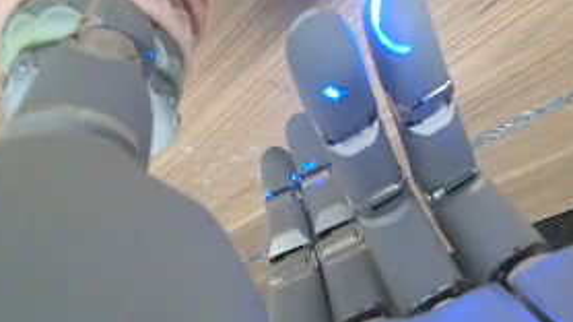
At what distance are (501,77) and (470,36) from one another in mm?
53

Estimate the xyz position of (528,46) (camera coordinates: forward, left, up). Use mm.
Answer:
(292, -160, 69)

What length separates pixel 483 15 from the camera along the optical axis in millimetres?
269

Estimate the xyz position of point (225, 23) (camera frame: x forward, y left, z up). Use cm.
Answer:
(27.4, 3.1, 6.8)

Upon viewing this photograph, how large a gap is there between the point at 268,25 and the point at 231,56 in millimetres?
34

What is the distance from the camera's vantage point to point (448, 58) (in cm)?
30.1

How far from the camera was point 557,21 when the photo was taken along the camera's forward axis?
0.897ft

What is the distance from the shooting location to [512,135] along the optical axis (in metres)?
0.382

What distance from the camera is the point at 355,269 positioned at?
11.7 cm

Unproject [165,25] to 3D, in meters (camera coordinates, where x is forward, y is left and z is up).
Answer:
(0.198, 0.045, 0.048)

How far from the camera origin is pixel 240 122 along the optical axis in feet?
1.159

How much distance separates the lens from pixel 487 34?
282 millimetres

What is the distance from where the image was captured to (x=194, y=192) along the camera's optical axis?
44.6cm

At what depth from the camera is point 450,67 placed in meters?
0.307
